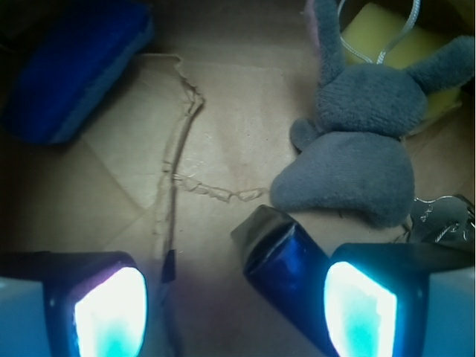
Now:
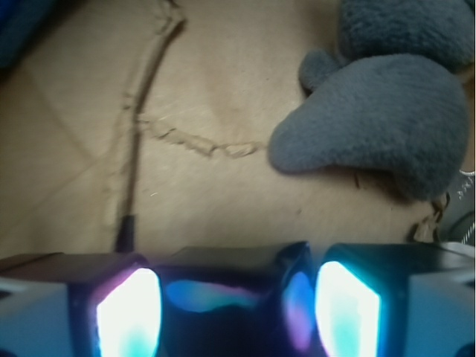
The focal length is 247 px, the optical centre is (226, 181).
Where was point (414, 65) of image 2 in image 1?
[365, 141]
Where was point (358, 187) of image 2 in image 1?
[341, 217]
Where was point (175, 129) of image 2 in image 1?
[201, 183]
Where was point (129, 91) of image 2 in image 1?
[168, 160]
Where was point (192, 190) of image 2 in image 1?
[216, 227]
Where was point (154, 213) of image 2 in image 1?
[189, 246]
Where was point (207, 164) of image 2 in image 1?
[225, 208]
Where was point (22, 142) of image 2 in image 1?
[89, 199]
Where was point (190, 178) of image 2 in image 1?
[213, 219]
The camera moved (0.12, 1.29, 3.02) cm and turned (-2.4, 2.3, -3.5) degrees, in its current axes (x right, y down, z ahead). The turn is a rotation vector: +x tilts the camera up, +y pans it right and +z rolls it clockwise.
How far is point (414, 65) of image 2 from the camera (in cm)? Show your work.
Same point in image 1: (365, 141)
Lens distortion: too large to triangulate
Depth by eye ≈ 5.3 cm
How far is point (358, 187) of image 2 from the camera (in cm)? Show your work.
Same point in image 1: (341, 217)
Lens distortion: small
With the camera's turn undone = (341, 217) rotated by (2.4, -2.3, 3.5) degrees = (327, 212)
Disparity in x = 327 - 358 = -31 px
Pixels from centre = 327 - 226 = 101 px
Depth = (focal length × move right - pixels from centre × move ahead) / disparity = (247 × 0.12 - 101 × 3.02) / (-31) = (29.64 - 305.02) / (-31) = -275.38 / (-31) = 8.9 cm
